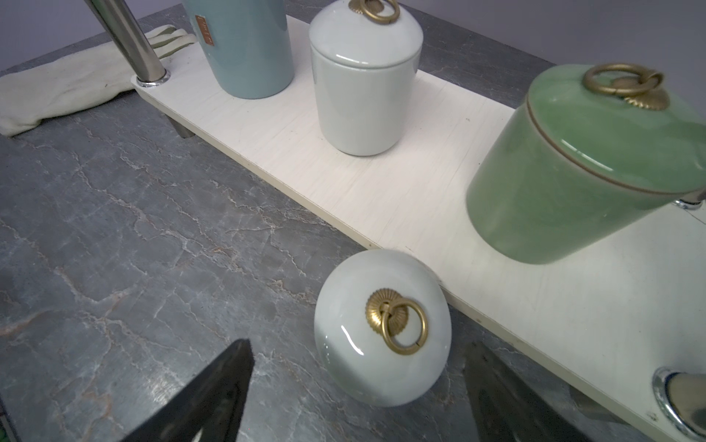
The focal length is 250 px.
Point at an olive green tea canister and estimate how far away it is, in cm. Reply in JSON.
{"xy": [596, 154], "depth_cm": 10.3}
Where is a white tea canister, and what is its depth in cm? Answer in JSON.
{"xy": [381, 316], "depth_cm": 12.3}
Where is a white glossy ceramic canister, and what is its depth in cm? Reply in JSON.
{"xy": [364, 52], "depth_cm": 14.5}
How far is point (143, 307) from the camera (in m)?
0.207
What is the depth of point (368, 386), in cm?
11.6
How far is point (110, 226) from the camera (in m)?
0.242
